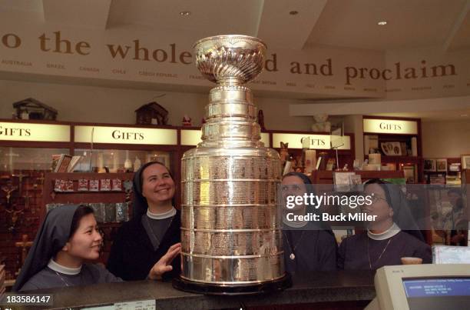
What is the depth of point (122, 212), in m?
3.92
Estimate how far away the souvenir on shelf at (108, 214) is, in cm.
390.6
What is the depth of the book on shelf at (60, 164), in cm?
401.2
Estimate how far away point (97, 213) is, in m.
3.88
